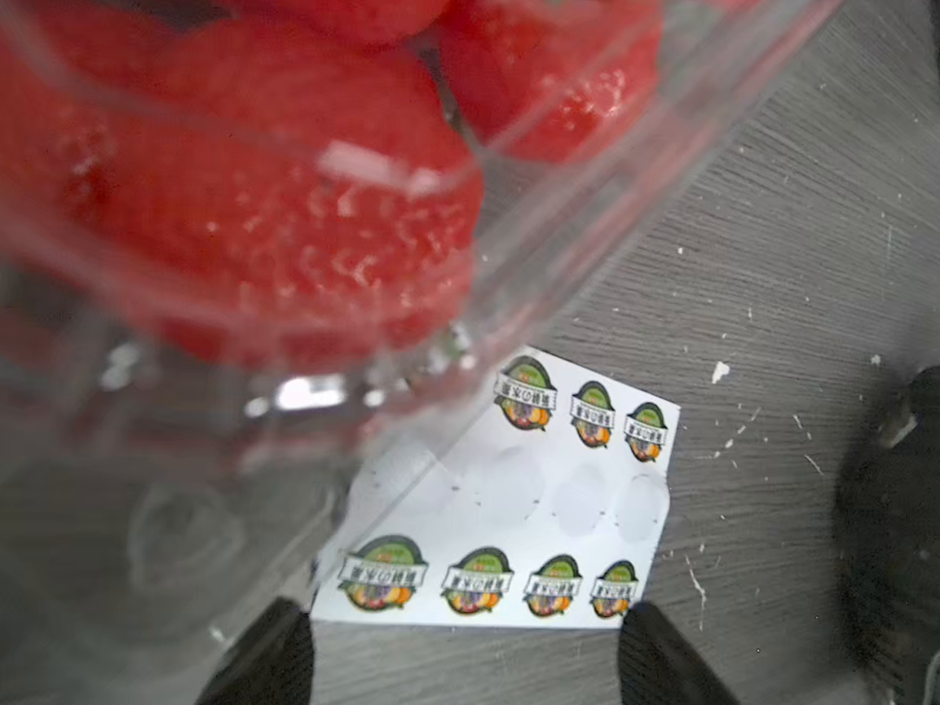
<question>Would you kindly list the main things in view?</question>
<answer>Red fruit-like items, a clear plastic container, a sheet of stickers, a dark object at the right edge, gripper fingertips and a grey surface</answer>
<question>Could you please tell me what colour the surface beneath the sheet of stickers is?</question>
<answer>The surface is grey.</answer>
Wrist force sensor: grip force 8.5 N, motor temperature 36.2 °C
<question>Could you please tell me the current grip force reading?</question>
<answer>8.5 N</answer>
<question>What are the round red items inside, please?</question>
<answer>A clear plastic container</answer>
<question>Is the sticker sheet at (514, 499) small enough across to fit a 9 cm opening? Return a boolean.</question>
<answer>True</answer>
